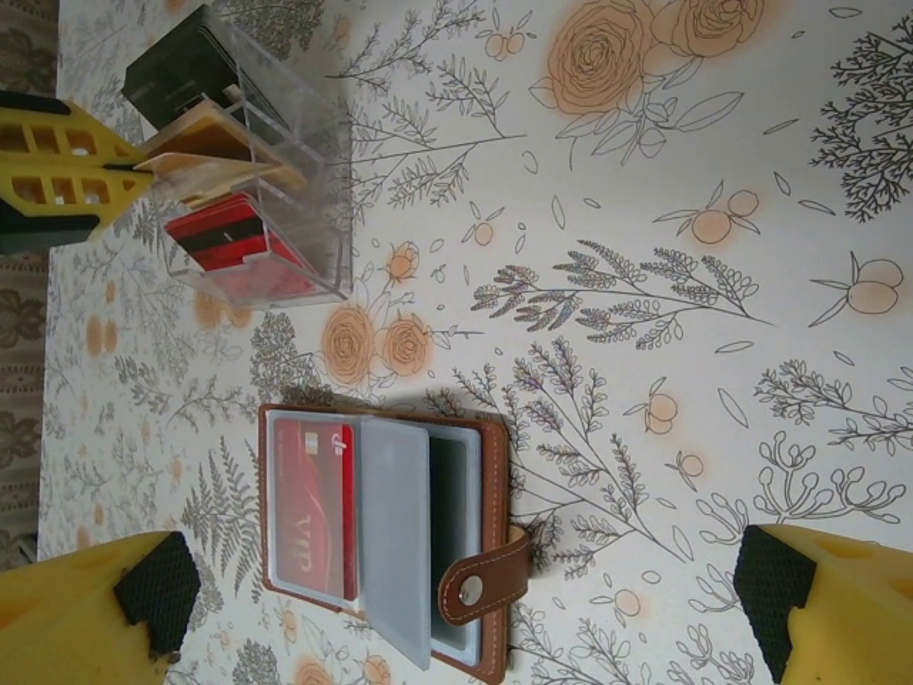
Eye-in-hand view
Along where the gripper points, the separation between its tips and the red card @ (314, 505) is 14.9 cm.
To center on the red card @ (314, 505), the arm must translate left.
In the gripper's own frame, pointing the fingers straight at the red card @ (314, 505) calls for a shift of 7.3 cm left and 12.1 cm down.
